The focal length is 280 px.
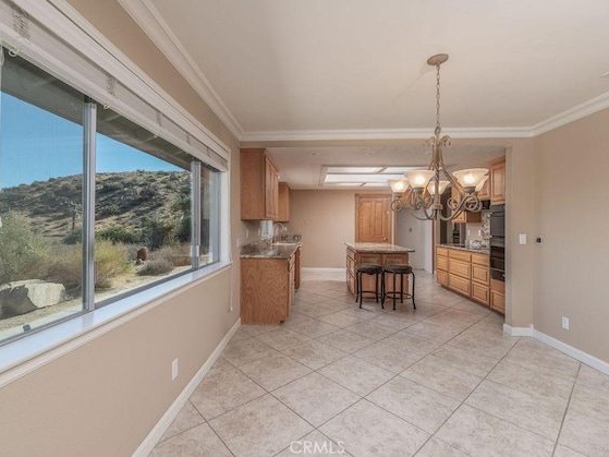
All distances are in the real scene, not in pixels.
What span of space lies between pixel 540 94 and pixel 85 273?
364 centimetres

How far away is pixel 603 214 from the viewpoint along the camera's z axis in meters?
2.58

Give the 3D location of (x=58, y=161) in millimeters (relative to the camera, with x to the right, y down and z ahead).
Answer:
(-1053, -284, 1137)

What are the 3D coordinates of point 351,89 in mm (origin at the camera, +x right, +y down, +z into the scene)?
(394, -1184, 2381)

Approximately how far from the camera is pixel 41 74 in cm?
105

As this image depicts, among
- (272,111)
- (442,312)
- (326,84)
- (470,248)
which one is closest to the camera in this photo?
(326,84)

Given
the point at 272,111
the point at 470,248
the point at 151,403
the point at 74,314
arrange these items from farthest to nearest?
the point at 470,248 > the point at 272,111 > the point at 151,403 > the point at 74,314

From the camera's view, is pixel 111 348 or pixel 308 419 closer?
pixel 111 348

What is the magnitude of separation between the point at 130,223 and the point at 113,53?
2.95 ft

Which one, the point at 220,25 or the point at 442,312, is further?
the point at 442,312

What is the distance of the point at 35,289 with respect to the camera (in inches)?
41.2

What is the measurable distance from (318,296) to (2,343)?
4.47 metres

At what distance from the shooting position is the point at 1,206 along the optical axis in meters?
0.90

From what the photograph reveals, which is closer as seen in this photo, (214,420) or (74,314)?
(74,314)

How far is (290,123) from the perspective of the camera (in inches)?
125

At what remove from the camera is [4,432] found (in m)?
0.79

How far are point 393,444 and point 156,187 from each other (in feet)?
7.46

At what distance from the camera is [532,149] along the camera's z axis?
3.34 meters

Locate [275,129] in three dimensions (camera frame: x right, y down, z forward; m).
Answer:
(-0.37, -1.22, 3.37)

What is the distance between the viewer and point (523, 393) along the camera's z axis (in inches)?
86.5

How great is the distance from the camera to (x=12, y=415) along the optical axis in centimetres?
82

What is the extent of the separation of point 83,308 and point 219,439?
1.10 m

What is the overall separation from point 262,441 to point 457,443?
1.16m
